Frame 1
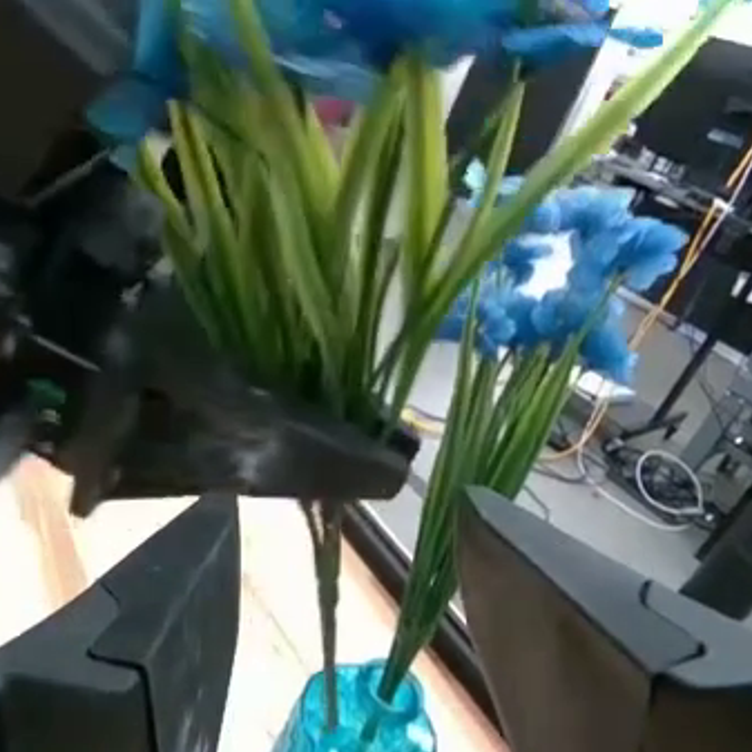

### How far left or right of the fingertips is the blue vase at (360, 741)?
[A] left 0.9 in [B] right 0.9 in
[B]

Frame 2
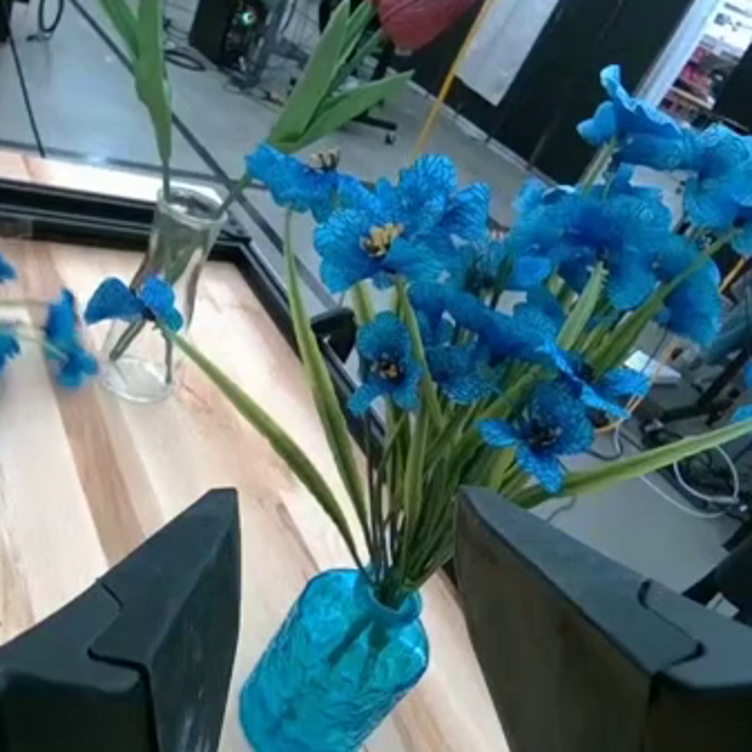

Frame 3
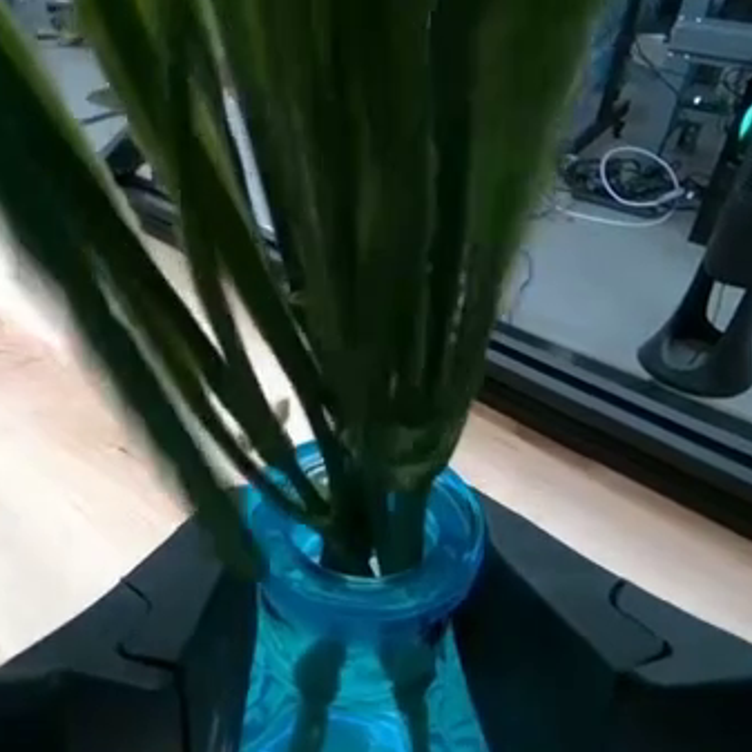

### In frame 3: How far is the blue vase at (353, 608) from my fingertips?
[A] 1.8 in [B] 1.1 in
[B]

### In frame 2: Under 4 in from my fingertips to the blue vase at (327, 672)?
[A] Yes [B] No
[B]

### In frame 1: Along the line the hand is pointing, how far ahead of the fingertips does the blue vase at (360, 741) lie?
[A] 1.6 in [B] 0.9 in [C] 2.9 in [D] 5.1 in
[D]

